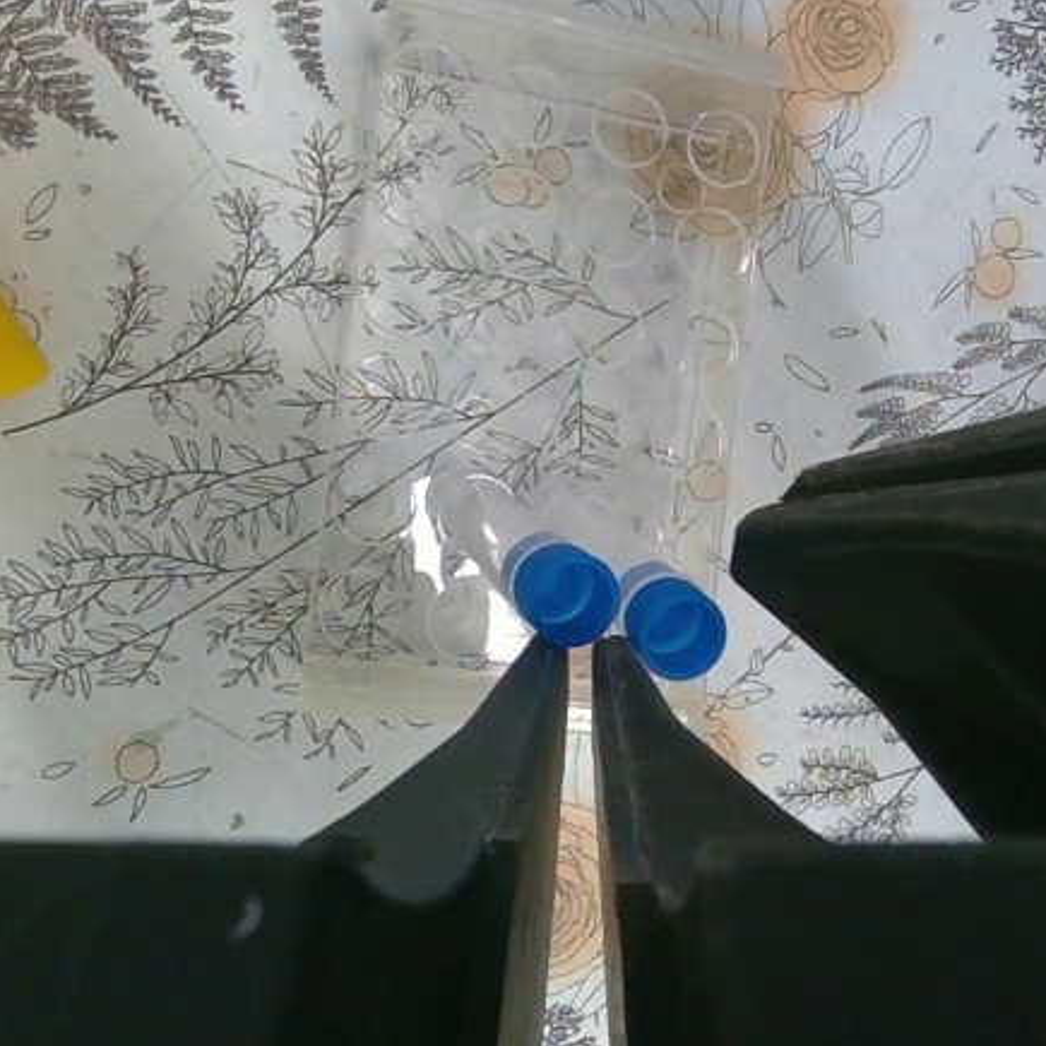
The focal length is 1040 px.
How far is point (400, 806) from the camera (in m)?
0.085
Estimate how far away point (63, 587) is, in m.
0.201
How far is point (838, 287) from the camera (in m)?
0.240
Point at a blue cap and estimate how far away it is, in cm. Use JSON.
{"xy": [672, 611], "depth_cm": 14.0}
